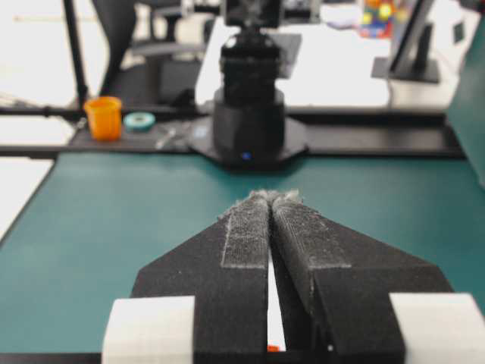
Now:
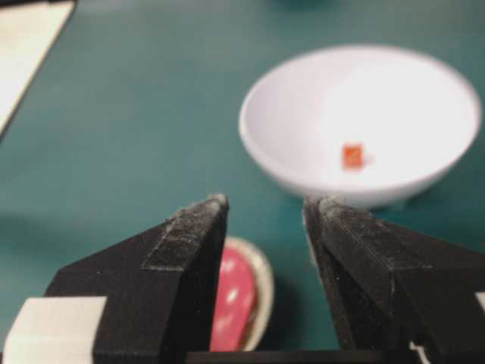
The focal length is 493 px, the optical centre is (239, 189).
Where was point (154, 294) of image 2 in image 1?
on the gripper
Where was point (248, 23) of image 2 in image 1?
[198, 206]
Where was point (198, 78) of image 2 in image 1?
[150, 253]
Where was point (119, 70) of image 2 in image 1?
[82, 235]
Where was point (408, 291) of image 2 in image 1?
on the gripper
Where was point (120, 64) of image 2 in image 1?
[84, 230]
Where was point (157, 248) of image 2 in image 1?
on the gripper
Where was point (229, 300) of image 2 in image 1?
out of view
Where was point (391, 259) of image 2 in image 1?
on the gripper
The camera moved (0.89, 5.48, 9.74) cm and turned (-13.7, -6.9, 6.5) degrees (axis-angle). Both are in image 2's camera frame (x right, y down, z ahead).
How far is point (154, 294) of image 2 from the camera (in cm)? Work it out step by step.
Same point in image 1: it moves with the camera, so can't triangulate
Depth ≈ 8.4 cm
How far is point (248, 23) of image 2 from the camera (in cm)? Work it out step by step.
Same point in image 1: (198, 206)
Lens distortion: small
Corrected for the turn = (198, 206) rotated by (13.7, 6.9, -6.5) degrees = (253, 88)
Parallax in y = 88 - 23 = 65 px
Pixels from centre = 88 - 189 = -101 px
Depth = (focal length * move down - pixels from centre * move ahead) / parallax = (493 * 5.48 - (-101) * 9.74) / 65 = (2701.64 - (-983.74)) / 65 = 3685.38 / 65 = 56.7 cm
